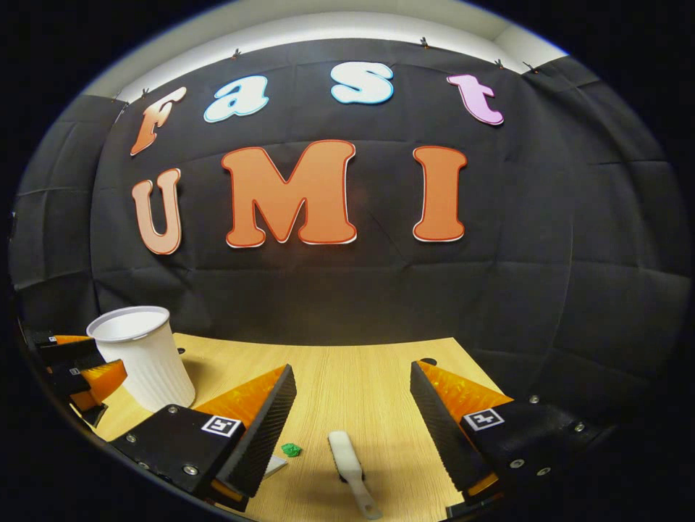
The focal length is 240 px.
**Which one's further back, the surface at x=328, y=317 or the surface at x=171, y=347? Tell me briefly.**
The surface at x=328, y=317 is the more distant one.

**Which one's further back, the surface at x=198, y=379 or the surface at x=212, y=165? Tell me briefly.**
The surface at x=212, y=165 is the more distant one.

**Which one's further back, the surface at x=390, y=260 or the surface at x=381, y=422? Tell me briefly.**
The surface at x=390, y=260 is the more distant one.

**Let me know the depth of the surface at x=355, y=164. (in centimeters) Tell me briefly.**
49.5 centimeters from the camera.

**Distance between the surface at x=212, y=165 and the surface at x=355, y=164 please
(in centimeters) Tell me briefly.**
Just about 35.5 centimeters.

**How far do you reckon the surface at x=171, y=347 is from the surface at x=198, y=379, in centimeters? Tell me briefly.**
That's roughly 15.9 centimeters.

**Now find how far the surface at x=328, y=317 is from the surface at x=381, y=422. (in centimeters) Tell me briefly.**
Best guess: 32.0 centimeters.

